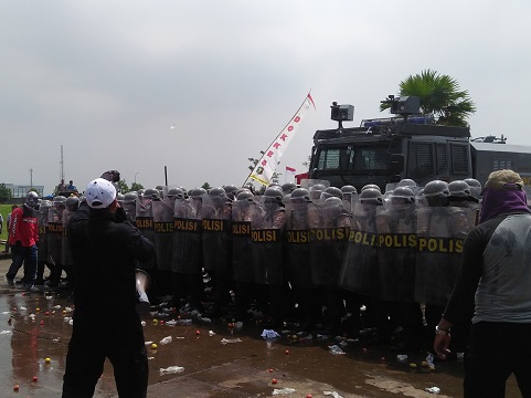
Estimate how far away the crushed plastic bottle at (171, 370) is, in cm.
680.3
